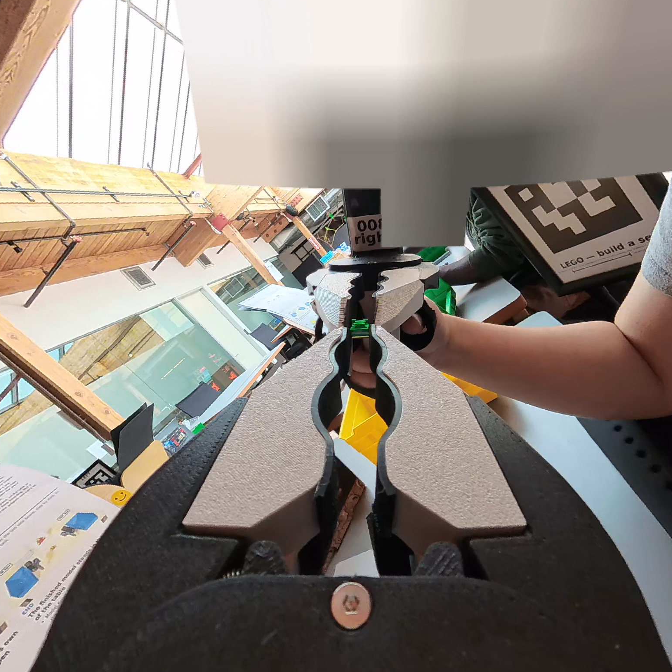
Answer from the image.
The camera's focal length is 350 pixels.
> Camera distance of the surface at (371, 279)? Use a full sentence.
Looking through the camera, the surface at (371, 279) is about 10.1 in away.
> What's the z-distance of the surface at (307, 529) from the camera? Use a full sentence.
From the viewpoint of this photo, the surface at (307, 529) is 2.7 in away.
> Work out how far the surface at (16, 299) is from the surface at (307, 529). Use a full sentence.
The direct distance between the surface at (16, 299) and the surface at (307, 529) works out to 230.2 in.
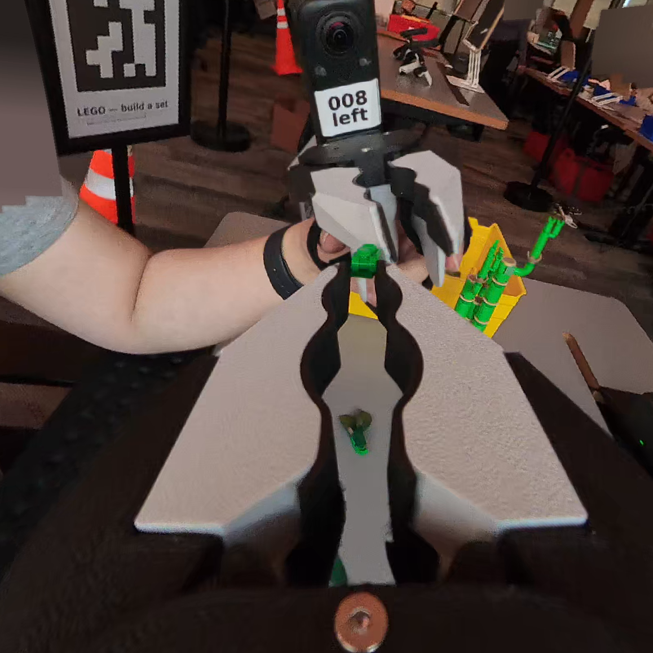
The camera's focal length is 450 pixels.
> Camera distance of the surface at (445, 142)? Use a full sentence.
Looking through the camera, the surface at (445, 142) is about 160.1 in away.
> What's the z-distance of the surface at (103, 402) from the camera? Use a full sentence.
From the viewpoint of this photo, the surface at (103, 402) is 17.2 in away.
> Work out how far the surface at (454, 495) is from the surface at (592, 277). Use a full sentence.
The direct distance between the surface at (454, 495) and the surface at (592, 277) works out to 116.0 in.
